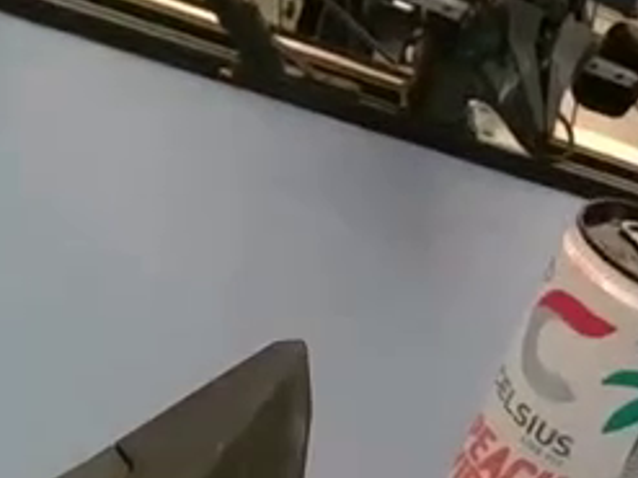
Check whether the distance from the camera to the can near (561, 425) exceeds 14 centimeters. Yes
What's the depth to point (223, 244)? 46.8 centimeters
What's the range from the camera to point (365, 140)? 64.5 centimeters
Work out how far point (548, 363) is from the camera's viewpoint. 23.2 centimeters
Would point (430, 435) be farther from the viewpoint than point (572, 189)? No
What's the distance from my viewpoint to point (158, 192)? 49.6 centimeters
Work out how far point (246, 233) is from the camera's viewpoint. 48.5 centimeters
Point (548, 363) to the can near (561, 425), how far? 1.9 centimeters
